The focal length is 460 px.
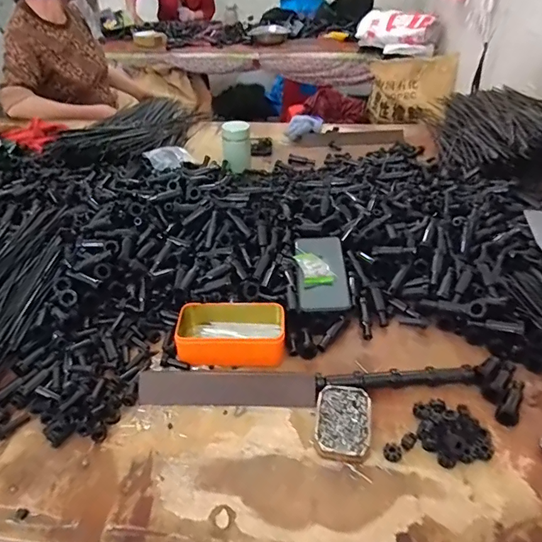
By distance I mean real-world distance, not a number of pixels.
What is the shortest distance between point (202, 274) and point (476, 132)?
748 mm

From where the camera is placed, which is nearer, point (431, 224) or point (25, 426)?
point (25, 426)

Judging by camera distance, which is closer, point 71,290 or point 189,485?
point 189,485

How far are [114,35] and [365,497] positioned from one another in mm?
2537

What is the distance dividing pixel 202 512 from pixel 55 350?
302mm

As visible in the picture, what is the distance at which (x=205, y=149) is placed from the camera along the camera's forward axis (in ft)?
3.976

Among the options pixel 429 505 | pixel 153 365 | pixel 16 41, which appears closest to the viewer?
pixel 429 505

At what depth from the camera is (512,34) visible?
134.5cm

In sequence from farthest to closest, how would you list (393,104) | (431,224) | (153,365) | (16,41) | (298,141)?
(393,104) > (16,41) > (298,141) > (431,224) > (153,365)

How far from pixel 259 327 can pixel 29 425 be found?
309 mm

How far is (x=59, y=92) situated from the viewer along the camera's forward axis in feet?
5.094

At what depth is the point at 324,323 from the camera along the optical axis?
0.652 m

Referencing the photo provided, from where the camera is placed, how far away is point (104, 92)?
1624mm

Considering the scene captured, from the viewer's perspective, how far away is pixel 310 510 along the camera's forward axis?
1.542 feet

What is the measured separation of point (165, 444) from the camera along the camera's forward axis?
52.7cm

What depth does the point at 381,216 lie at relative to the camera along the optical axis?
2.552ft

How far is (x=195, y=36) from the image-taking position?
7.416 feet

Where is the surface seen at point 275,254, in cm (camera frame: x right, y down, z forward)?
(0.7, -2.7, 73.8)

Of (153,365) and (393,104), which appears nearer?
(153,365)

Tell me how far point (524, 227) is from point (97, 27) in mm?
2355

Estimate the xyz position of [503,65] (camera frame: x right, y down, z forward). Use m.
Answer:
(0.698, -0.618, 1.397)

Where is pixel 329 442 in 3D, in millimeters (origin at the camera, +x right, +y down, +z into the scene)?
(64, 188, 512)

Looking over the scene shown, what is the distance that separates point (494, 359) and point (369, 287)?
7.59 inches
